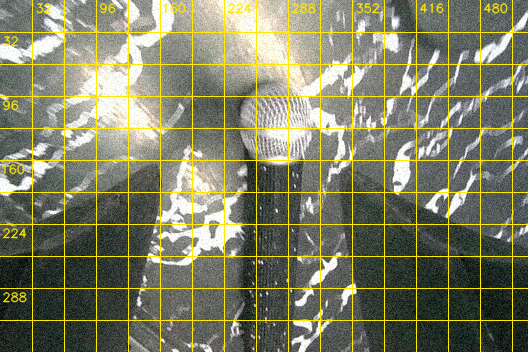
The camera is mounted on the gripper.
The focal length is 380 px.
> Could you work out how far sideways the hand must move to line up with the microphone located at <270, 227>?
To be in line with the microphone located at <270, 227>, the fingertips should slide 14 millimeters right.
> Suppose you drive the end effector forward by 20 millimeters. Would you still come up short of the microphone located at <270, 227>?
Yes
